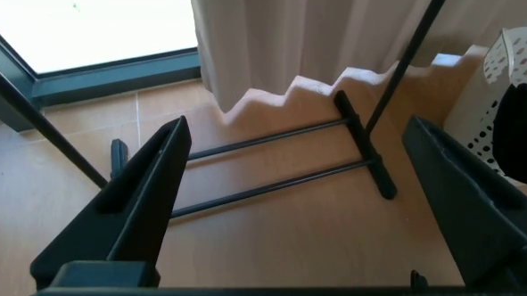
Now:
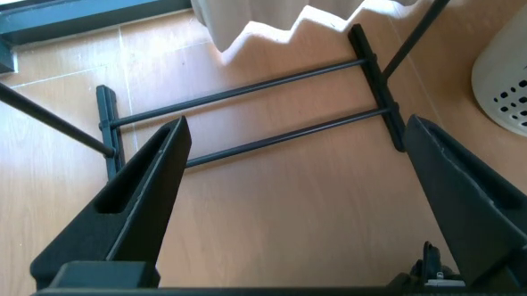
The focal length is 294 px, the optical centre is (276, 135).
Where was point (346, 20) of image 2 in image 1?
[331, 86]
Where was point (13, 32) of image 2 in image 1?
[46, 95]
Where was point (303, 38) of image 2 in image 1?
[295, 102]
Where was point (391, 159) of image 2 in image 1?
[379, 206]
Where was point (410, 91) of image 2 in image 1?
[391, 145]
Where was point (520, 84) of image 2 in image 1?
[480, 134]
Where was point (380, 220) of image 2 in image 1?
[372, 264]
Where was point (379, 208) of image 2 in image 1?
[371, 252]
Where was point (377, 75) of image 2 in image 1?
[360, 131]
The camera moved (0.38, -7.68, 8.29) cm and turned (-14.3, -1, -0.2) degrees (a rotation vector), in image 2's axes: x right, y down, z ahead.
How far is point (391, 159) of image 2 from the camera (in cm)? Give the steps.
Match in image 1: (379, 206)
Lens distortion: small
With the camera's turn undone = (379, 206) rotated by (14.3, 1, 0.2) degrees = (382, 132)
Parallax in y = 132 - 159 = -27 px
Pixels from centre = 132 - 135 = -3 px
Depth = (focal length * move down - pixels from centre * move ahead) / parallax = (294 * (-7.68) - (-3) * 8.29) / (-27) = (-2257.92 - (-24.87)) / (-27) = -2233.05 / (-27) = 82.7 cm
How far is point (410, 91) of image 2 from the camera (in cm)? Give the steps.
Match in image 1: (391, 145)
Lens distortion: small
With the camera's turn undone = (391, 145) rotated by (14.3, 1, 0.2) degrees = (400, 71)
Parallax in y = 71 - 91 = -20 px
Pixels from centre = 71 - 135 = -64 px
Depth = (focal length * move down - pixels from centre * move ahead) / parallax = (294 * (-7.68) - (-64) * 8.29) / (-20) = (-2257.92 - (-530.56)) / (-20) = -1727.36 / (-20) = 86.4 cm
